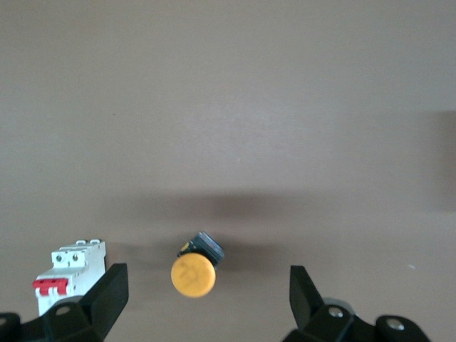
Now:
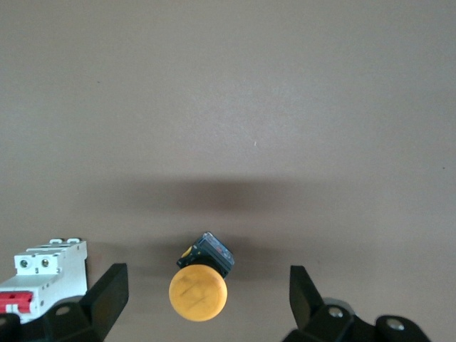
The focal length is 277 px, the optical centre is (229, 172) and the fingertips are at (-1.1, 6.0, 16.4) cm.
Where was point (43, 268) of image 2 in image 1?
[74, 261]
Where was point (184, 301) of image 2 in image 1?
[182, 281]
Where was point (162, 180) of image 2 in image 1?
[165, 191]
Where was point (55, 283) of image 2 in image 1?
[83, 273]
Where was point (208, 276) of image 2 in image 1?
[200, 262]
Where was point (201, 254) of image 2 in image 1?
[197, 248]
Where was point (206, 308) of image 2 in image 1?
[199, 286]
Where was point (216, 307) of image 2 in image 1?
[207, 284]
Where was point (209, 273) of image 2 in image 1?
[201, 260]
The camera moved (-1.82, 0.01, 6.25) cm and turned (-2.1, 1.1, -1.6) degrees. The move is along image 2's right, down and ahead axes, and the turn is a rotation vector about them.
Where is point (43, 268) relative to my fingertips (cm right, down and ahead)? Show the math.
Match in image 1: (74, 261)
Lens distortion: small
Corrected for the turn = (74, 261) rotated by (2.1, -1.1, 1.6) degrees = (66, 246)
Parallax in x = 66 - 43 = 23 px
Pixels from centre = 66 - 229 = -163 px
Depth = (focal length * move right - pixels from centre * move ahead) / parallax = (277 * (-1.82) - (-163) * 6.25) / 23 = (-504.14 - (-1018.75)) / 23 = 514.61 / 23 = 22.4 cm
Right of the camera ≈ -15.3 cm
Down from the camera ≈ 7.9 cm
Offset = (right, down, depth) - fingertips = (-15.3, 7.9, 22.4) - (-1.1, 6.0, 16.4) = (-14.2, 1.9, 6.0) cm
Would closing now pinch that exact spot? no
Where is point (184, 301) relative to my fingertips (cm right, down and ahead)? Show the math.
Match in image 1: (182, 281)
Lens distortion: small
Corrected for the turn = (182, 281) rotated by (2.1, -1.1, 1.6) degrees = (174, 268)
Parallax in y = 268 - 301 = -33 px
Pixels from centre = 268 - 172 = 96 px
Depth = (focal length * move down - pixels from centre * move ahead) / parallax = (277 * 0.01 - 96 * 6.25) / (-33) = (2.77 - 600) / (-33) = -597.23 / (-33) = 18.1 cm
Right of the camera ≈ -3.0 cm
Down from the camera ≈ 8.6 cm
Offset = (right, down, depth) - fingertips = (-3.0, 8.6, 18.1) - (-1.1, 6.0, 16.4) = (-1.9, 2.6, 1.7) cm
Would closing now pinch that exact spot? no
